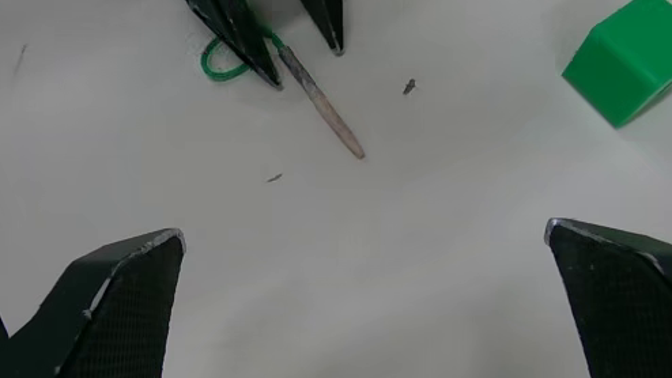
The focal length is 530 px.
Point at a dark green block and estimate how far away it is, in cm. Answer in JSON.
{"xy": [646, 44], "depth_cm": 16.9}
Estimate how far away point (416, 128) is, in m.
0.191
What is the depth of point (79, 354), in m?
0.060
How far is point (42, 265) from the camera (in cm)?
18.3
